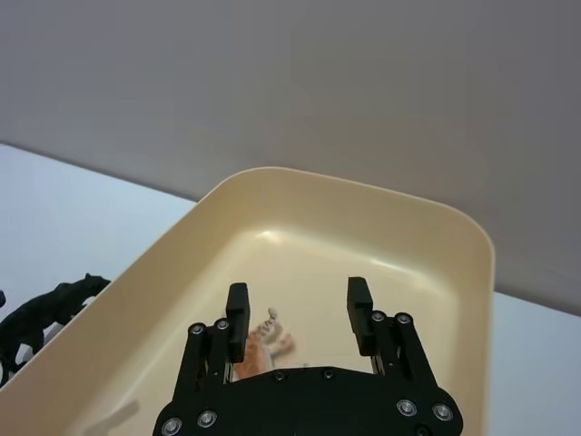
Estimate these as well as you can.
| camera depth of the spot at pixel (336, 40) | 252 millimetres. |
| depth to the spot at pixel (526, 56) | 207 millimetres. |
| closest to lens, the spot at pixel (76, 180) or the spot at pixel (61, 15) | The spot at pixel (61, 15). |
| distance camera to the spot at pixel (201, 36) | 301 millimetres. |
